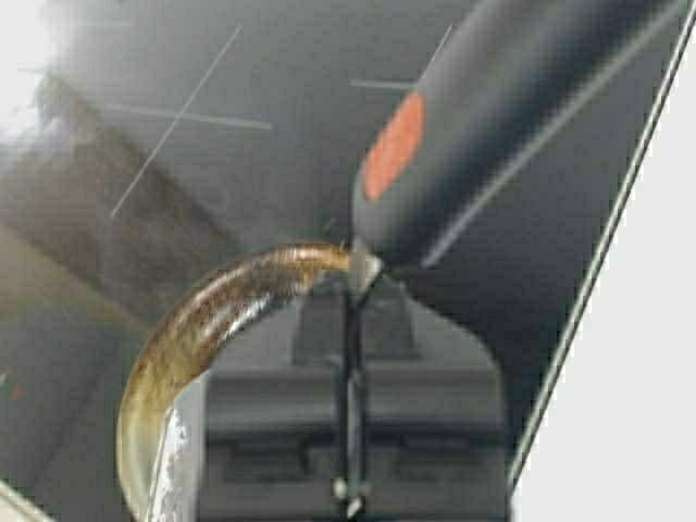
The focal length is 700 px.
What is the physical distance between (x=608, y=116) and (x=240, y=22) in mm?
370

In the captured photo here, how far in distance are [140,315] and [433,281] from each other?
0.227 m

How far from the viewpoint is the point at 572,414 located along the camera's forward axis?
0.358 m

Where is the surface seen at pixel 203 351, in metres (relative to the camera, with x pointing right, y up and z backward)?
(-0.108, -0.068, -0.441)

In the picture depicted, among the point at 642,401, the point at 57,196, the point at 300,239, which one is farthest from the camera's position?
the point at 57,196

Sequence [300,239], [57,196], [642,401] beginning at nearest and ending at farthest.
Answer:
[642,401] < [300,239] < [57,196]

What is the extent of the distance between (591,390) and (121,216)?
1.323ft

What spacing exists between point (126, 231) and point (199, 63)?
7.05 inches

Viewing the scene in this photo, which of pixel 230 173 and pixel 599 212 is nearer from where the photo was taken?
pixel 599 212

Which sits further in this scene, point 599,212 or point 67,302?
point 67,302

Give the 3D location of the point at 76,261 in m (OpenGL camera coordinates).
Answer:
(-0.247, -0.014, -0.577)

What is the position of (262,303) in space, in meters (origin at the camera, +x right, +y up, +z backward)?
(-0.072, -0.038, -0.444)

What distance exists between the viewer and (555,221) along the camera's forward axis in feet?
1.367

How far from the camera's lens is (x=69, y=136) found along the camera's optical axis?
2.222 ft

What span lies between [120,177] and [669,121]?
1.450 ft

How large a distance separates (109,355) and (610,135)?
1.241ft

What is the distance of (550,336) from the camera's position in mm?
382

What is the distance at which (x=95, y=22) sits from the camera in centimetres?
76.8

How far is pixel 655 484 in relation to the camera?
329 mm

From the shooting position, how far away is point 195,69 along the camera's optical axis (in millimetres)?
645

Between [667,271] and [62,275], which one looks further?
[62,275]

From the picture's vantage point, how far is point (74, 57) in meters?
0.750

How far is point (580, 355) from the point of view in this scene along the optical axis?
0.372 metres
